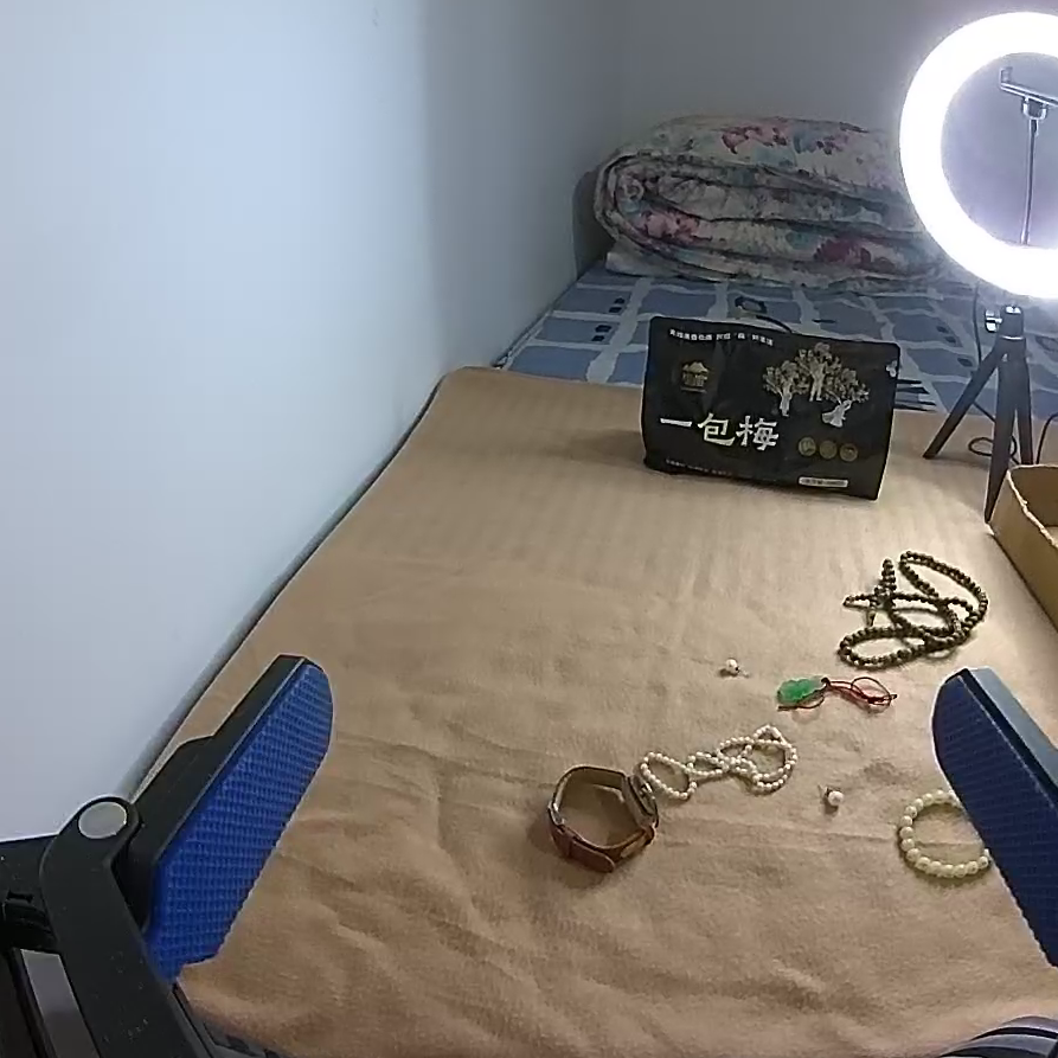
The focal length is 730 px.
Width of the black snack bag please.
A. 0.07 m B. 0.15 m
B
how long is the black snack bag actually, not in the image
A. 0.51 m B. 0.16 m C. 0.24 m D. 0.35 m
C
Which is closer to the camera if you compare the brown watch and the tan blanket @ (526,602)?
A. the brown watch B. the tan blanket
A
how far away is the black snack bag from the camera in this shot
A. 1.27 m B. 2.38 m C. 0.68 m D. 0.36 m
C
